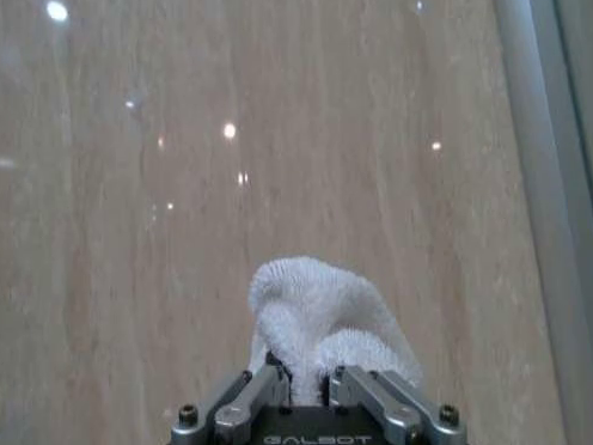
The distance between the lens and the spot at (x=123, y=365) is 13.2 inches.
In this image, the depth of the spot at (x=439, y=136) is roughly 14.8 inches.
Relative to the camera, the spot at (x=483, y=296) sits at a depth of 13.9 inches.
